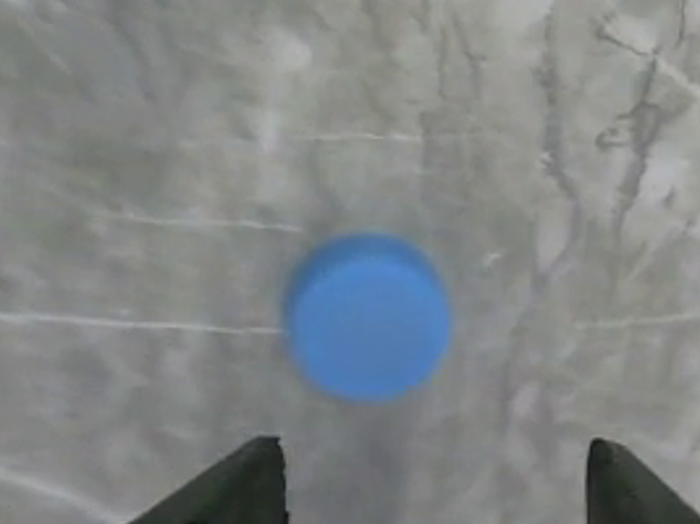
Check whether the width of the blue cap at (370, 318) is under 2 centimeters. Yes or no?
No

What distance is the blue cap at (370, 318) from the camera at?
Around 20.2 centimeters

